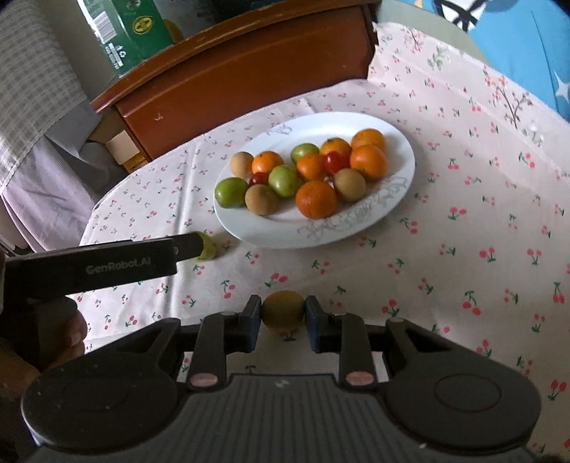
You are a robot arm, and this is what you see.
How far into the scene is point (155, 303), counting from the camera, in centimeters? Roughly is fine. About 23 cm from the camera.
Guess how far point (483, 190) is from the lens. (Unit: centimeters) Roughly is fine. Depth: 18 cm.
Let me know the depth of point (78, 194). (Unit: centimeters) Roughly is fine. Maybe 49 cm.
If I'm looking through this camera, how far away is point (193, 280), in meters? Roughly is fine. Roughly 0.23 m.
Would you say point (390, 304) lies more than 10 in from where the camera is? No
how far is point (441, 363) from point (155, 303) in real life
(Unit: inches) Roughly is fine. Straight line: 9 in.
